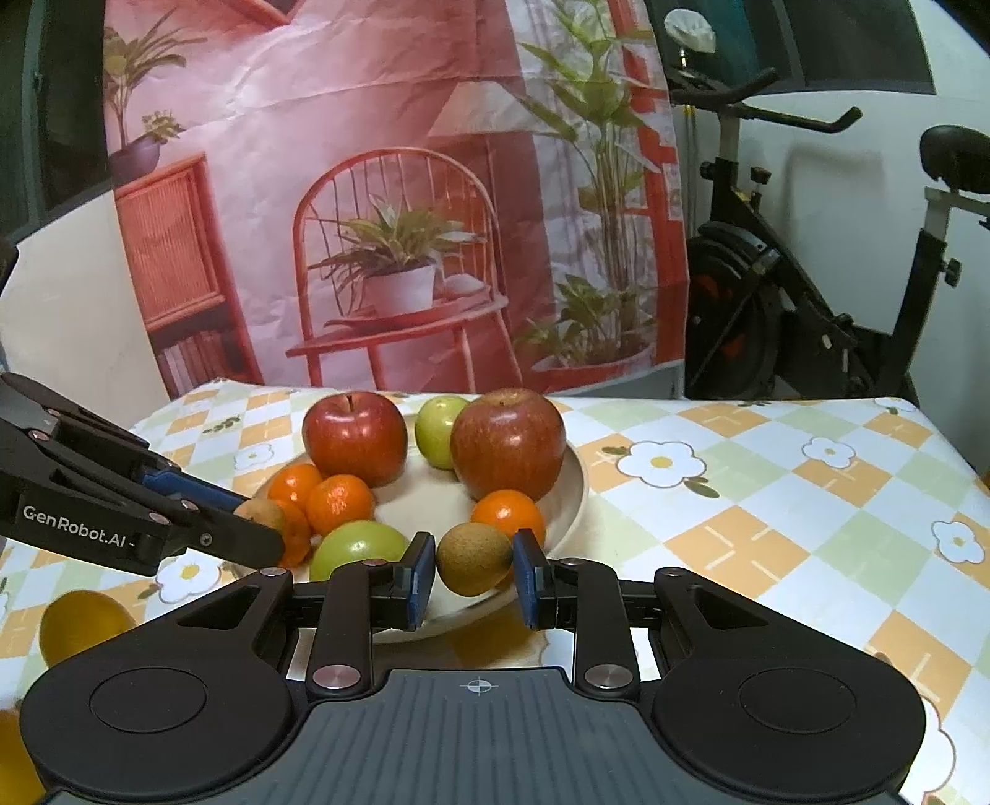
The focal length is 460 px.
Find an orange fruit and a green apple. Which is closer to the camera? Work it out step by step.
Orange fruit: pixel (507, 509), depth ≈ 19.8 cm
Green apple: pixel (434, 423), depth ≈ 27.9 cm
Comparison: 19.8 < 27.9
Closer: orange fruit
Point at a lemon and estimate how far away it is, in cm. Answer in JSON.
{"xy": [101, 613], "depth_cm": 14.5}
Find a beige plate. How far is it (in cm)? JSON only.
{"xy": [427, 498], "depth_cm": 26.9}
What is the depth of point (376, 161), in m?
0.748
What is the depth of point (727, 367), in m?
1.105
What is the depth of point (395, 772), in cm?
4.0
